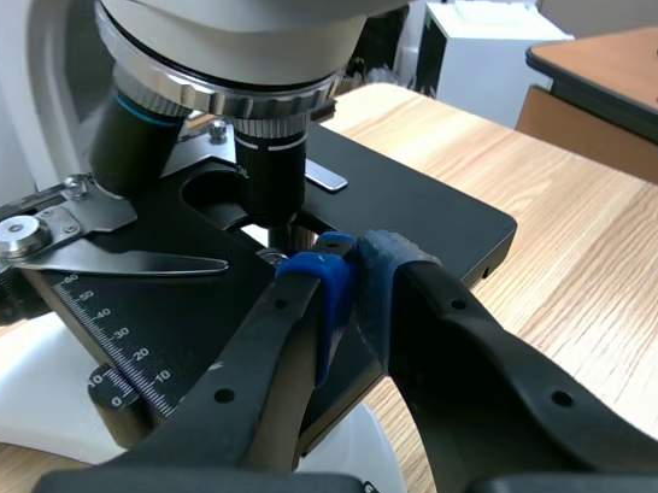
- Could you work out the distance between the spot at pixel (40, 105) and the objective lens at (276, 182)? Measure in cm.
- 10.5 cm.
- Between the spot at pixel (379, 430) and the objective lens at (276, 182), which is at greater depth?
- The spot at pixel (379, 430).
- The spot at pixel (100, 228) to the spot at pixel (509, 163), how far? Measure in cm.
- 51.6 cm.
- Tell me the distance from the viewpoint to the spot at pixel (15, 389). Measure in cm.
- 25.9 cm.
